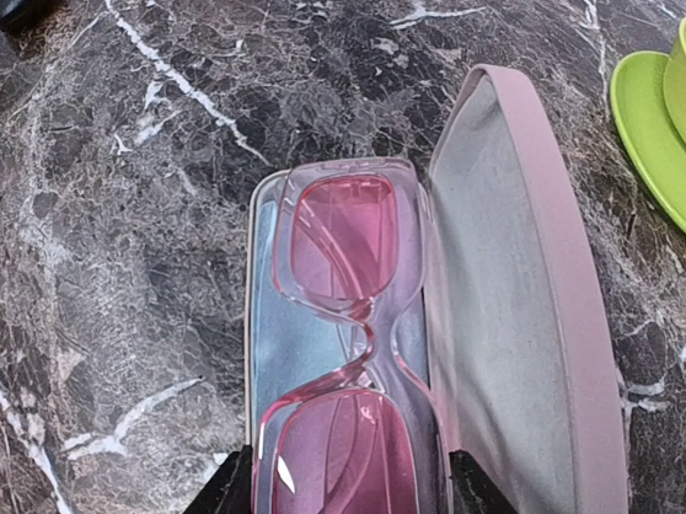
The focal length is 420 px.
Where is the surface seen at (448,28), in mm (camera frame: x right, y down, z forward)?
(62, -135, 220)

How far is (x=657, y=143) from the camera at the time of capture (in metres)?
0.187

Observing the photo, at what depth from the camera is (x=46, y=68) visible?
21.5 cm

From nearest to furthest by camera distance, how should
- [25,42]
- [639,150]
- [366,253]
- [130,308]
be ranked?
[366,253] → [130,308] → [639,150] → [25,42]

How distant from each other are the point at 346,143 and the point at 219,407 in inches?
4.93

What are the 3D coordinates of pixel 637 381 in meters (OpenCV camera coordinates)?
(0.128, 0.054, 0.148)

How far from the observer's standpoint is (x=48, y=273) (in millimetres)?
164

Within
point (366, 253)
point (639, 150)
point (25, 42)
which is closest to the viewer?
point (366, 253)

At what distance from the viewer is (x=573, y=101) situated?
0.202 metres

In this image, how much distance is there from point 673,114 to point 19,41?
0.451 metres

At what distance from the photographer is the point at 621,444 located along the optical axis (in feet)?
0.215

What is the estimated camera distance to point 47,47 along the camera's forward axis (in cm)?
22.4

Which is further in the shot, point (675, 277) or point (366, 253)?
point (675, 277)

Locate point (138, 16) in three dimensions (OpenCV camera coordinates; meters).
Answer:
(-0.138, -0.161, 0.229)

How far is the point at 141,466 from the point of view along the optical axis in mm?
137

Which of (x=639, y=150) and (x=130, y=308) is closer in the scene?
(x=130, y=308)

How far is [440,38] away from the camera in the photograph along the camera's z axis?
21.6cm

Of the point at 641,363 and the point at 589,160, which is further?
the point at 589,160

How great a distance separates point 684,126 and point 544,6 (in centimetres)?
12.9

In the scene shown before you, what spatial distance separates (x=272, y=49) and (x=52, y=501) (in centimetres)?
24.7

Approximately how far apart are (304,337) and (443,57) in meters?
0.170

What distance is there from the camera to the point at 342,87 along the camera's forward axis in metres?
0.200

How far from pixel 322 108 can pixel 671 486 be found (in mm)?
244
